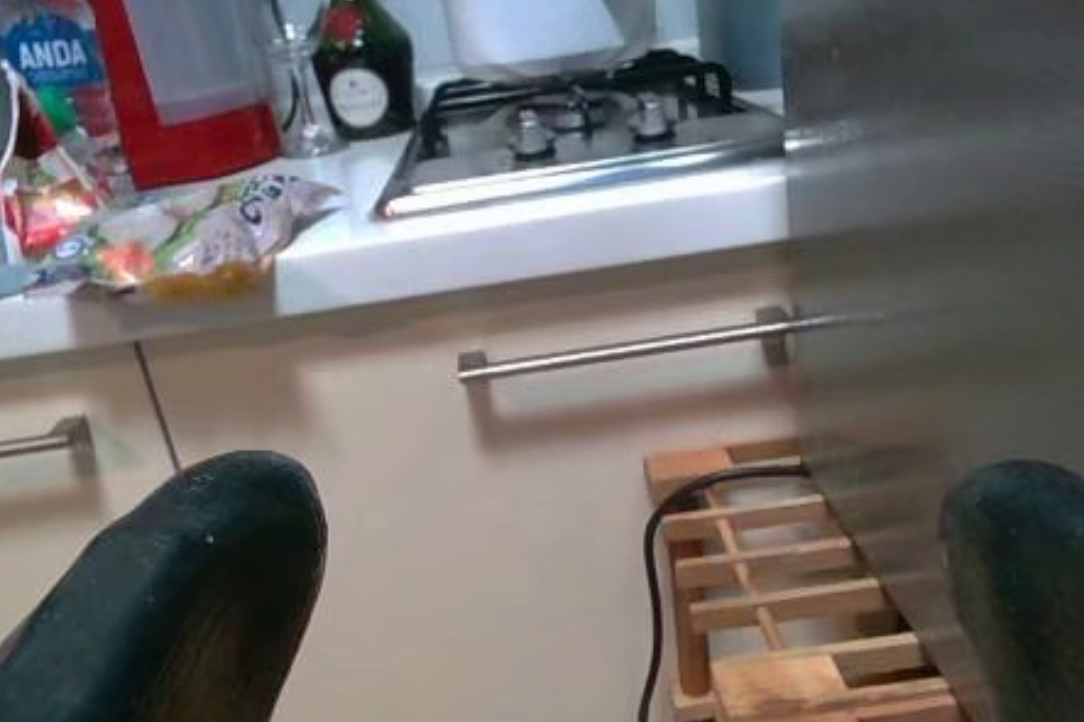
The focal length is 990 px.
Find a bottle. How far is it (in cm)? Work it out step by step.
Location: (42, 18)
Endpoints: (11, 63), (95, 35)
Apparent span = sqrt((95 - 11)^2 + (63 - 35)^2) = 89 px
Actual span ≈ 5.5 cm
Distance = focal length * actual span / apparent span = 990 * 5.5 / 89 = 61.2 cm
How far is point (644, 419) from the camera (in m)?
0.62
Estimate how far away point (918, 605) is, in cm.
41.9
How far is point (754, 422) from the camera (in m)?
0.62
